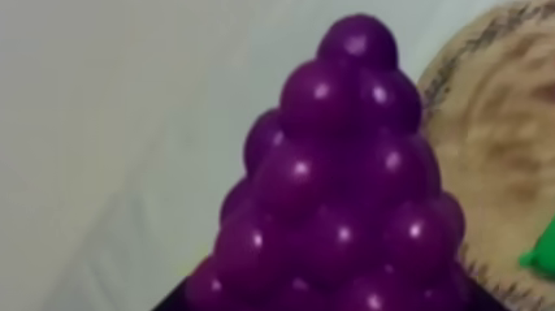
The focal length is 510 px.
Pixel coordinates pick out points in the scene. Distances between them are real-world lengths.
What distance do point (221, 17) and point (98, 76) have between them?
16.1 cm

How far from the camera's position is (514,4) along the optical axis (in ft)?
1.458

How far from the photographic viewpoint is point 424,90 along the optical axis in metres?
0.457

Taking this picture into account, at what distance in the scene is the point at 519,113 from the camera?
0.413 meters

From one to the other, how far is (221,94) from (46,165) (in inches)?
8.73

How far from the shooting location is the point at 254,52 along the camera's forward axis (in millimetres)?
597

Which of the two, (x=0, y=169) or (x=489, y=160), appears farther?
(x=0, y=169)

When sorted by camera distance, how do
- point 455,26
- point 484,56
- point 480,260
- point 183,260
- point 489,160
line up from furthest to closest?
point 183,260
point 455,26
point 484,56
point 489,160
point 480,260

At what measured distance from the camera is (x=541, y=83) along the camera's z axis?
413 millimetres

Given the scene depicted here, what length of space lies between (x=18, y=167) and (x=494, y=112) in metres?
0.490

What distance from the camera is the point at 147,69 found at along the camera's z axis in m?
0.551

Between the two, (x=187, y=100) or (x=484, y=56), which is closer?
(x=484, y=56)

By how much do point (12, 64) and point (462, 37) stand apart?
443 millimetres

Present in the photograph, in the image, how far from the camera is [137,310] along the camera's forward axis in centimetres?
52.9

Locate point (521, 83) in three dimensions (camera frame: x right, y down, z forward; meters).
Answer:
(0.223, -0.069, 0.422)

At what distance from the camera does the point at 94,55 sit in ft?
1.647

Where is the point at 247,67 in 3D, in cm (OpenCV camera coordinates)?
(-3.6, -10.5, 59.2)

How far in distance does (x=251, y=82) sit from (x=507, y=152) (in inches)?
11.74

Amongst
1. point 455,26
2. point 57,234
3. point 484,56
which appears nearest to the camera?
point 484,56

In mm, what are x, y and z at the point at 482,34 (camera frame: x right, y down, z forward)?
(197, -120, 450)

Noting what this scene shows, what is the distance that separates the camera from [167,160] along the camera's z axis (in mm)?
593

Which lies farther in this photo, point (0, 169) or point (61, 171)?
point (61, 171)

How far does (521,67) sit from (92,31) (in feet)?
1.397
